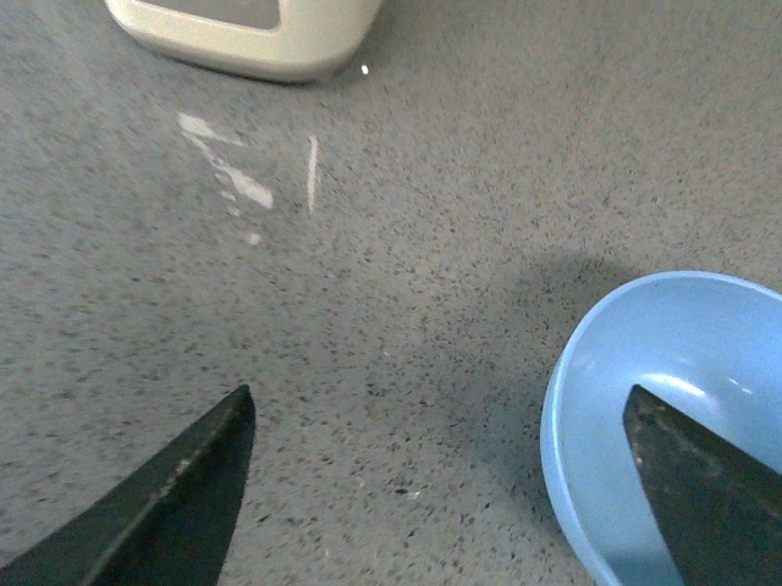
Can you tell me the distance from the gripper's fingers to the cream-coloured boxy appliance, in meters?
Answer: 0.229 m
